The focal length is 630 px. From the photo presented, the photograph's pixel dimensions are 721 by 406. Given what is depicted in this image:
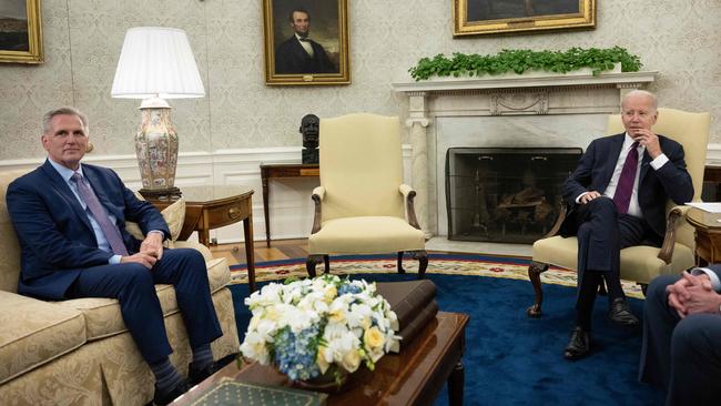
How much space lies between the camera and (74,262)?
8.70 feet

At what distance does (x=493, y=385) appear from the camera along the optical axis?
2.79 m

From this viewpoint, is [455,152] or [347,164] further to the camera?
[455,152]

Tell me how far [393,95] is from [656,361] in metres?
4.02

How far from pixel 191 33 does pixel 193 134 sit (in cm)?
93

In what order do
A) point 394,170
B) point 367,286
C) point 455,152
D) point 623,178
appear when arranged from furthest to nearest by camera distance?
point 455,152 > point 394,170 > point 623,178 > point 367,286

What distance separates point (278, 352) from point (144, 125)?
2.58m

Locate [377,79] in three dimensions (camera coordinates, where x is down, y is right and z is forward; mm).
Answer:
(-1188, 165, 6090)

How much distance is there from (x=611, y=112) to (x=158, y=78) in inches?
141

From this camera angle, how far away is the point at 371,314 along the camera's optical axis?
5.48ft

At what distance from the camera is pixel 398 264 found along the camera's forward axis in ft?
15.4

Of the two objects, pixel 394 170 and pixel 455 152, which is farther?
pixel 455 152

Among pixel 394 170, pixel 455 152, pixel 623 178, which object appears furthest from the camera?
pixel 455 152

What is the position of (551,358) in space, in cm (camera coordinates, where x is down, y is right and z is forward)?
(76, 93, 307)

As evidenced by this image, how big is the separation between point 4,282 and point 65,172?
531 millimetres

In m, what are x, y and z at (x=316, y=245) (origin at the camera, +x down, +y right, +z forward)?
(0.27, -0.28, 3.98)

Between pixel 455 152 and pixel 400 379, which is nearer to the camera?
pixel 400 379

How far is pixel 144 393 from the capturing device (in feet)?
8.54

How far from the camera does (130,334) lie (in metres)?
2.55

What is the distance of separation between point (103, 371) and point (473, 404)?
1.47 m

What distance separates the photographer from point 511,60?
5.28 metres

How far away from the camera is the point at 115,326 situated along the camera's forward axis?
8.20ft

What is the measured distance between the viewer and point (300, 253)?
5.60 m
